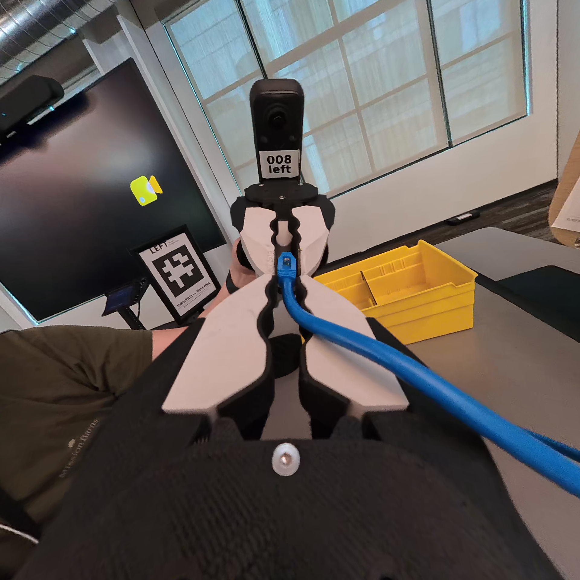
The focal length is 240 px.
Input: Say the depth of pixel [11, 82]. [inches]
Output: 81.0in
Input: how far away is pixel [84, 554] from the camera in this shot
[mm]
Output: 39mm
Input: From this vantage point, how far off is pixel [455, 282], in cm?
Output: 42.4cm
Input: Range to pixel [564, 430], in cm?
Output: 24.6cm
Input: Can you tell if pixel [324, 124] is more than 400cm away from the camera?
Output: no
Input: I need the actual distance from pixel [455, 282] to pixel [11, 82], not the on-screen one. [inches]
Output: 140.2in
